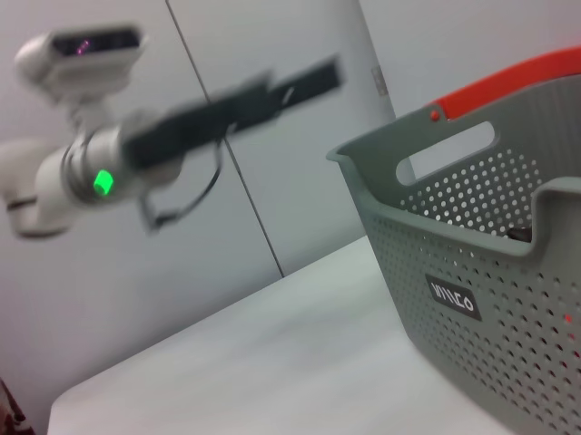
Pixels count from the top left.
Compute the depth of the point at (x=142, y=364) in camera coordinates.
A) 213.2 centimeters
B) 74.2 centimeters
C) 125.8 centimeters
B
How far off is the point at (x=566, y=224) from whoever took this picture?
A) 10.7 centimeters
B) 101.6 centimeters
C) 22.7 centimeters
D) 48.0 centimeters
C
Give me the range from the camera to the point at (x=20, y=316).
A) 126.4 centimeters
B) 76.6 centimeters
B
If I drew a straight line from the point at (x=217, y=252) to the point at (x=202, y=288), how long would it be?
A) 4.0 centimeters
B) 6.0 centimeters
B
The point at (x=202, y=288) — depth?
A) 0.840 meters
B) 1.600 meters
A
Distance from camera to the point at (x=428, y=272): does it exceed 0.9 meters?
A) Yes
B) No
B
